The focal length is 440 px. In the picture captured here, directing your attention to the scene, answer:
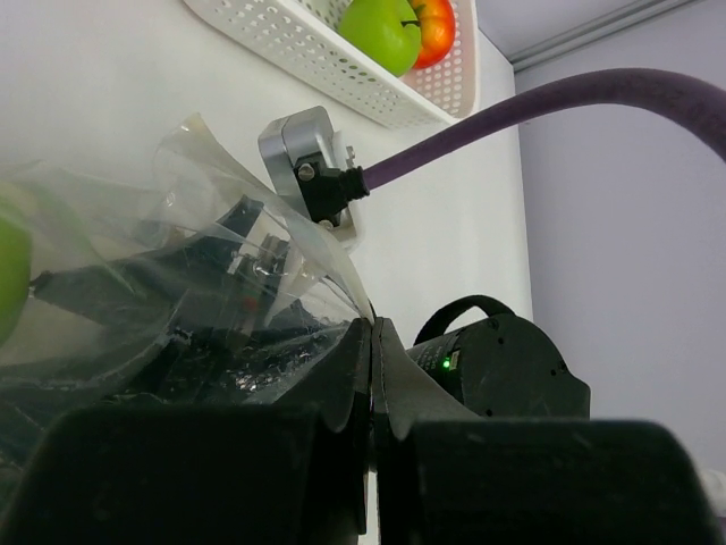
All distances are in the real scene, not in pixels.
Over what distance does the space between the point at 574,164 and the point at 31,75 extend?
782mm

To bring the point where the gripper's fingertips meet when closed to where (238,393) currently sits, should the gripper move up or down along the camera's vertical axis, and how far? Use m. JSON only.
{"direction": "down", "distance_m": 0.026}

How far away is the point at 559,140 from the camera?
0.807 m

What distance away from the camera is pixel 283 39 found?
0.321 metres

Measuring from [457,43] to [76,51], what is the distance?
1.266 ft

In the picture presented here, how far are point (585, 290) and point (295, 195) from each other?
0.725 meters

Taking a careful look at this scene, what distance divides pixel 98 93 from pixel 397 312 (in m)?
0.321

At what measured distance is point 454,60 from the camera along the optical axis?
1.621 feet

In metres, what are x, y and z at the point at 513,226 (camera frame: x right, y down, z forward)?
(0.244, -0.079, 0.746)

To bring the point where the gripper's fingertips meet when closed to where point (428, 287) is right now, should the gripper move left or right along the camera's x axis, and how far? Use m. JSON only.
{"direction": "right", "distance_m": 0.069}

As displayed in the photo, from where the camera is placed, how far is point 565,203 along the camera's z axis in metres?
0.791

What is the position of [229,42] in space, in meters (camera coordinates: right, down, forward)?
(-0.108, -0.179, 0.341)

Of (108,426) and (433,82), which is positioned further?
(433,82)

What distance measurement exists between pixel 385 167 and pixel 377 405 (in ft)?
0.311

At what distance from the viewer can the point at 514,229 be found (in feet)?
2.455

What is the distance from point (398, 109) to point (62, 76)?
264 millimetres

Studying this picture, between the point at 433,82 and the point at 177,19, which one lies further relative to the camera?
the point at 433,82

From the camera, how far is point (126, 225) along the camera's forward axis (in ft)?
0.867

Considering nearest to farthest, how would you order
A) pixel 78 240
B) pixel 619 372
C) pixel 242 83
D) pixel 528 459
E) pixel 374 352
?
pixel 528 459, pixel 374 352, pixel 78 240, pixel 242 83, pixel 619 372

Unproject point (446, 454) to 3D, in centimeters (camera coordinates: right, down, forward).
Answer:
(0.6, 1.3, 3.2)

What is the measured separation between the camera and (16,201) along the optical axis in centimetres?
22.5

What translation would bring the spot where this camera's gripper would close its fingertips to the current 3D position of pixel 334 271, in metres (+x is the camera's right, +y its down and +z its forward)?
(-0.014, -0.020, 0.013)

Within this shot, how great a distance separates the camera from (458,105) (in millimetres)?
476

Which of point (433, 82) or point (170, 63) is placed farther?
point (433, 82)

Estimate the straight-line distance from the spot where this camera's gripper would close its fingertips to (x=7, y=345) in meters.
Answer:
0.187

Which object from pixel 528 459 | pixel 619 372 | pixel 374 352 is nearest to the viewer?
pixel 528 459

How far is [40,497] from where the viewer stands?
0.031 m
